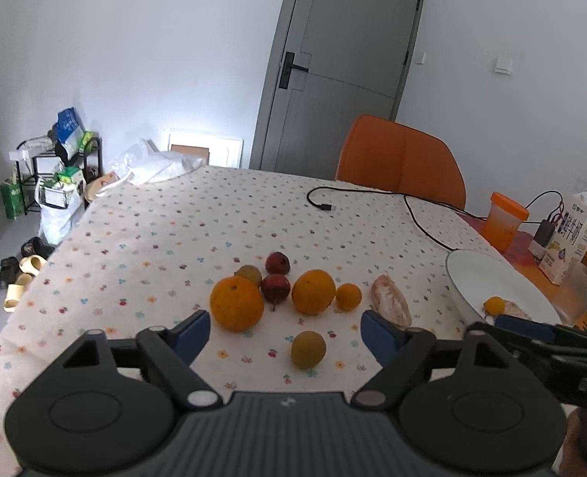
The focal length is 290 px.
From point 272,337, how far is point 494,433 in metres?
0.191

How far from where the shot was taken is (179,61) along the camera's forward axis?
1337mm

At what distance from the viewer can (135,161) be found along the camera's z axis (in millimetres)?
394

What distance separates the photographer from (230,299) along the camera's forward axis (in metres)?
0.200

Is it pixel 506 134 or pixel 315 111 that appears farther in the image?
pixel 315 111

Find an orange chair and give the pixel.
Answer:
(399, 158)

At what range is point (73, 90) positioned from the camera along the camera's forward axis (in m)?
1.228

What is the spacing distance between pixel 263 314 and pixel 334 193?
0.352 meters

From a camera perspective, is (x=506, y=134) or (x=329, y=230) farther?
(x=506, y=134)

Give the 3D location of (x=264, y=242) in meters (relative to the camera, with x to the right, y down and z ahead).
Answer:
(-0.033, 0.004, 0.335)

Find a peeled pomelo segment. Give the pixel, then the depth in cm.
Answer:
(391, 300), 25.7 cm

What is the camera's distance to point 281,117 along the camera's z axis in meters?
1.626

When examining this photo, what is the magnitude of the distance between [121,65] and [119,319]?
1.768m

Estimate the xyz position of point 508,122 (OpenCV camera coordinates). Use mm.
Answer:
(891, -484, 866)

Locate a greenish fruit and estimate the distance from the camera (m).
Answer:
(308, 350), 0.191 m

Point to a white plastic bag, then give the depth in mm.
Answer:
(156,164), 408 mm

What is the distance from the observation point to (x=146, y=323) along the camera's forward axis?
0.194 meters

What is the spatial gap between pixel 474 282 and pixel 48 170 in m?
2.009

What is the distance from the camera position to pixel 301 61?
1.461m

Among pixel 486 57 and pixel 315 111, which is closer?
pixel 486 57

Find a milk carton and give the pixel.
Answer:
(569,239)

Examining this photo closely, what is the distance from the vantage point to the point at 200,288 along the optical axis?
243 mm

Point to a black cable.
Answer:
(415,221)
